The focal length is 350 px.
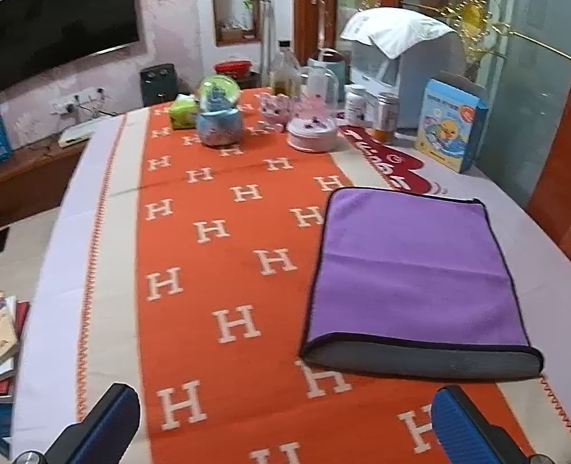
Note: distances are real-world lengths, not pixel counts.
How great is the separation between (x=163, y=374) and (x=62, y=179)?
1987 mm

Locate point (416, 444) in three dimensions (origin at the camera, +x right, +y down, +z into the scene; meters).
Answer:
(0.129, 0.200, 0.274)

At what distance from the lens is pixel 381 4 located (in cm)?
88.8

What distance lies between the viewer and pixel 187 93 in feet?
7.018

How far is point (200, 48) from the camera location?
1.990 meters

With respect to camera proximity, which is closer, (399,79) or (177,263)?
(177,263)

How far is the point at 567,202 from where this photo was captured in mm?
497

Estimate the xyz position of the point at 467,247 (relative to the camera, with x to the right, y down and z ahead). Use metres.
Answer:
(0.280, 0.016, 0.489)

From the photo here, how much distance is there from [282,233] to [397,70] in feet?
1.645

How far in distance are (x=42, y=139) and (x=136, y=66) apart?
0.814m

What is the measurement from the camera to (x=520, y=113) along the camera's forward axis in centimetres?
68.9

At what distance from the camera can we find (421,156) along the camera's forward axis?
2.374 ft

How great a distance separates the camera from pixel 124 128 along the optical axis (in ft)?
2.867

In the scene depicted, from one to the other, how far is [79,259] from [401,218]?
0.510m

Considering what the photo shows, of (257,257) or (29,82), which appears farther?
(29,82)

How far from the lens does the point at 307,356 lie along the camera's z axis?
34.2cm

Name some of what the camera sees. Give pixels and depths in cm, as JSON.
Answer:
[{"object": "orange tablecloth", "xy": [239, 358], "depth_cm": 35.4}, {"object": "snow globe", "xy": [219, 113], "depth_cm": 69.8}, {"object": "blue box", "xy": [451, 122], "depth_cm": 64.2}, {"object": "purple towel", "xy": [408, 267], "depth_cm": 45.3}]

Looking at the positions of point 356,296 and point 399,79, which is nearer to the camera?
point 356,296
